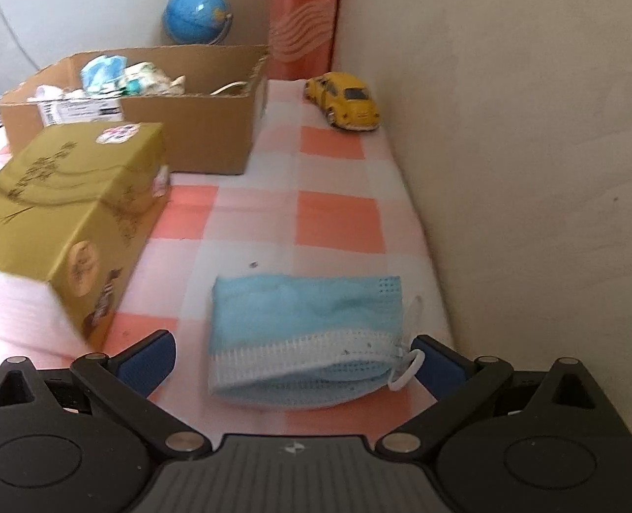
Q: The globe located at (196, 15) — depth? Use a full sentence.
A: The globe located at (196, 15) lies at roughly 82.5 centimetres from the camera.
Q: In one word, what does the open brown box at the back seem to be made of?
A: Cardboard
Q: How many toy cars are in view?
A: There is one toy car.
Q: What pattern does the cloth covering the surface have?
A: Checked squares
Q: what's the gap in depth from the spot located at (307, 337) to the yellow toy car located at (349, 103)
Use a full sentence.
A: The depth gap between the spot located at (307, 337) and the farther yellow toy car located at (349, 103) is 19.0 centimetres.
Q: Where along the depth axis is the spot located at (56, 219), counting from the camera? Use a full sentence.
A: The depth of the spot located at (56, 219) is 12.6 centimetres.
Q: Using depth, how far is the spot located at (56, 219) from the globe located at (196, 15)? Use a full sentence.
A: The distance of the spot located at (56, 219) from the globe located at (196, 15) is about 98.6 centimetres.
